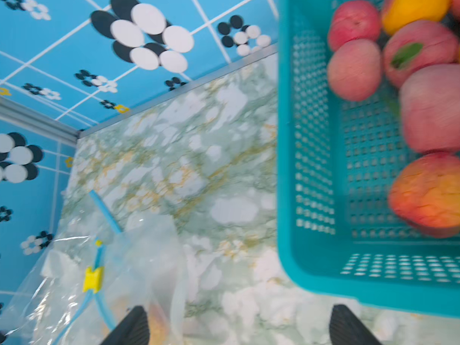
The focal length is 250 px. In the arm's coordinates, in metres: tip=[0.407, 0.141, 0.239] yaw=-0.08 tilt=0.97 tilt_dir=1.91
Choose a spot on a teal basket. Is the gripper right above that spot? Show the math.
Teal basket: pixel (349, 251)
Spot straight below the gripper: (340, 299)
Gap right in the picture ~ 0.019 m
Gap up in the picture ~ 0.046 m
Picture right, in the arm's axes = (cos(yaw), sin(yaw)) = (cos(-0.08), sin(-0.08)) = (0.997, -0.080)
Picture up, in the arm's axes = (-sin(yaw), cos(yaw)) = (0.080, 0.997)
Move = gap right * picture right + gap up * picture up = 0.019 * (0.997, -0.080) + 0.046 * (0.080, 0.997) = (0.023, 0.044) m
Goal = tip + move = (0.407, 0.141) + (0.023, 0.044) = (0.430, 0.185) m
Distance to move = sqrt(0.023**2 + 0.044**2) = 0.050 m
Lined up (within 0.02 m)? 0.050 >= 0.02, so no
